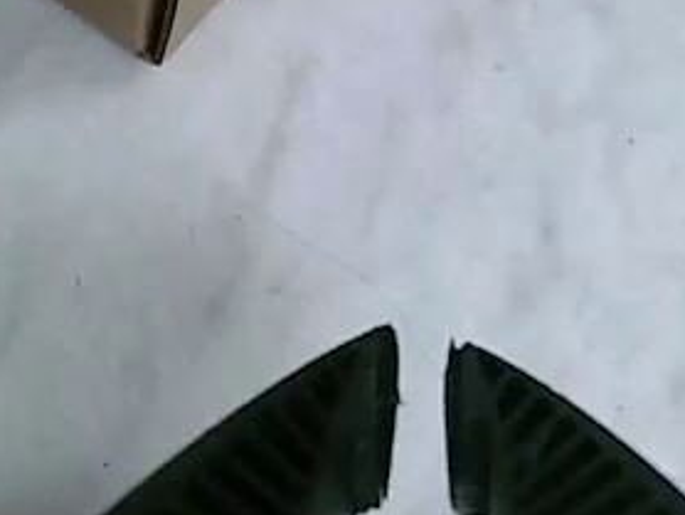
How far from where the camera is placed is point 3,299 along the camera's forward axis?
163 millimetres

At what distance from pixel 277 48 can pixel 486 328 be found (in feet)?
0.188

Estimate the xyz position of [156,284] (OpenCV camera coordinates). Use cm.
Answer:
(-2.7, 0.4, 16.8)

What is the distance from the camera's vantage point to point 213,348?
16.7 cm

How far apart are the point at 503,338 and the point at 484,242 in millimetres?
16

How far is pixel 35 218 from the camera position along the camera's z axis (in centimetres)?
16.7

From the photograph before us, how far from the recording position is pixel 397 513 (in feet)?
0.545

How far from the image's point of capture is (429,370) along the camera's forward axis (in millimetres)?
174

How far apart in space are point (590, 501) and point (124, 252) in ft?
0.285

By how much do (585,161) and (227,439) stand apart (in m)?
0.097

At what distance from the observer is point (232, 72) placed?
0.181m

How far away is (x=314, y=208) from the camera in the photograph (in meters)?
0.177

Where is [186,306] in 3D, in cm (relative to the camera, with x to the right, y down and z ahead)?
(-2.3, 0.7, 16.8)

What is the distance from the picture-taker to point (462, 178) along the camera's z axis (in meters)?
0.185

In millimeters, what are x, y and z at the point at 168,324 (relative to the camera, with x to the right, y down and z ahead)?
(-25, 10, 167)

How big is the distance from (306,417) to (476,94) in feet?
0.277

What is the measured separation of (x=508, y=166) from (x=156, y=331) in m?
0.065

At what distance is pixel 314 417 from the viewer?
0.409 ft
